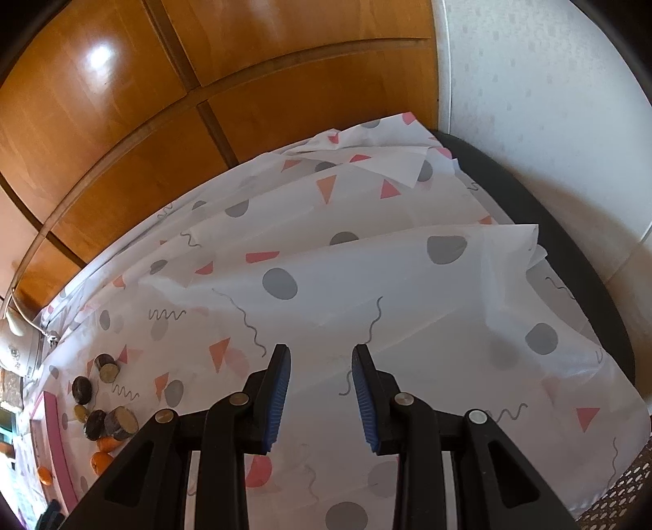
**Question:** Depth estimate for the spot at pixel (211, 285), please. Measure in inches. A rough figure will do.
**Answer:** 9 inches

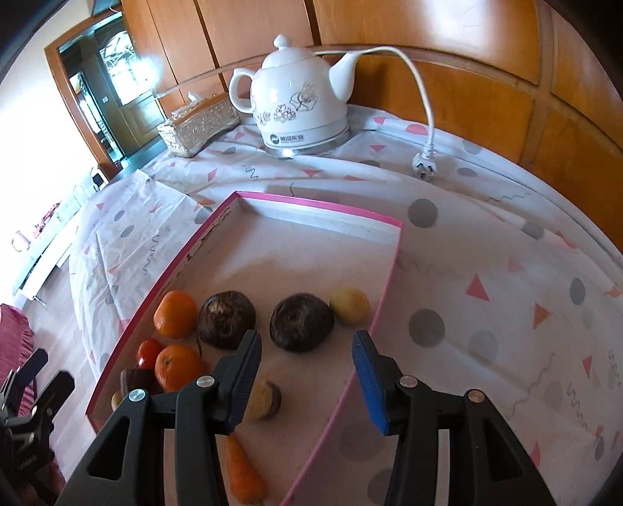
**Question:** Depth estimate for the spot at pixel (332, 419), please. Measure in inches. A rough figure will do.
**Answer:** 4 inches

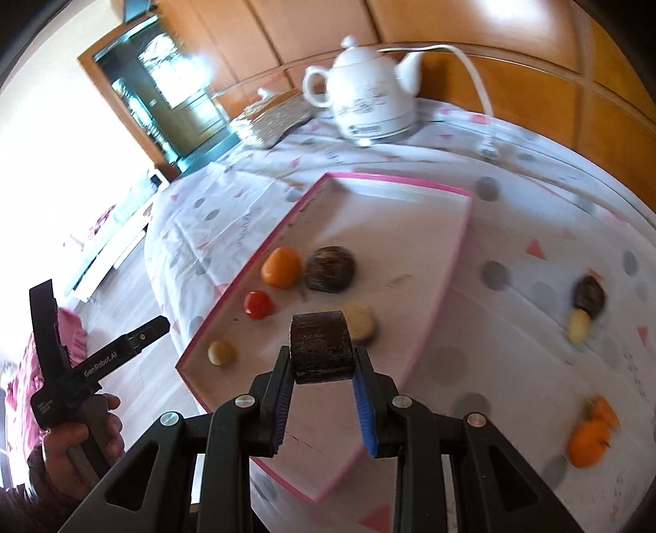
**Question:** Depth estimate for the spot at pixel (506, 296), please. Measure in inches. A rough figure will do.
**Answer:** 7 inches

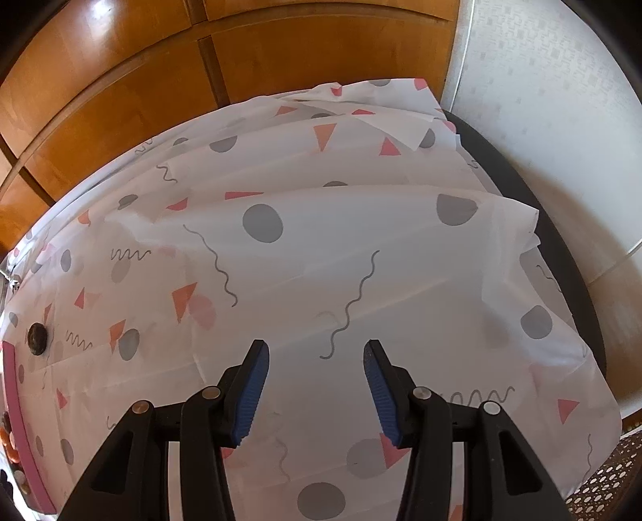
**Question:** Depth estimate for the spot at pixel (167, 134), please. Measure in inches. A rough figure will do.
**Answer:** 10 inches

